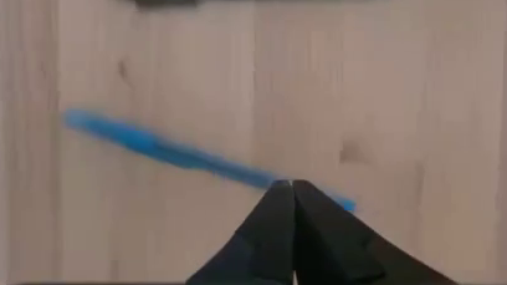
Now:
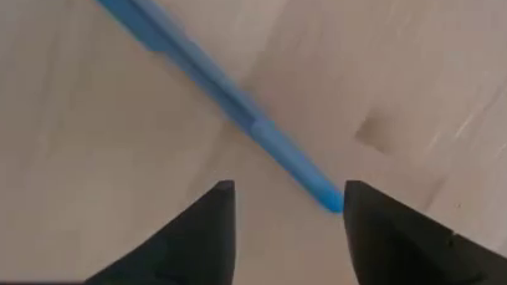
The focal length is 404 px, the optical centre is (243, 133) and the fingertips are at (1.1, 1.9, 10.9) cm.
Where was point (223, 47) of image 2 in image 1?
[227, 146]
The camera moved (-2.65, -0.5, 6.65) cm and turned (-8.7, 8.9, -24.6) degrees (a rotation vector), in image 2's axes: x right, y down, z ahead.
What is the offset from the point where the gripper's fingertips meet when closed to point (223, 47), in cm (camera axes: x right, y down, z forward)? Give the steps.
Same point in image 1: (227, 146)
Lens distortion: small
Corrected for the turn = (227, 146) rotated by (8.7, -8.9, 24.6) degrees = (174, 64)
Shift in x = 174 - 223 = -49 px
Pixels from centre = 174 - 243 = -69 px
Depth = (focal length * move right - pixels from centre * move ahead) / shift = (404 * (-2.65) - (-69) * 6.65) / (-49) = (-1070.6 - (-458.85)) / (-49) = -611.75 / (-49) = 12.5 cm
Right of the camera = (x - centre x) * depth / focal length = (223 - 243) * 12.5 / 404 = -0.6 cm
Down from the camera = (y - centre y) * depth / focal length = (47 - 133) * 12.5 / 404 = -2.7 cm
From the fingertips = (right, down, depth) - fingertips = (-0.6, -2.7, 12.5) - (1.1, 1.9, 10.9) = (-1.7, -4.6, 1.6) cm
Would closing now pinch that exact spot? no
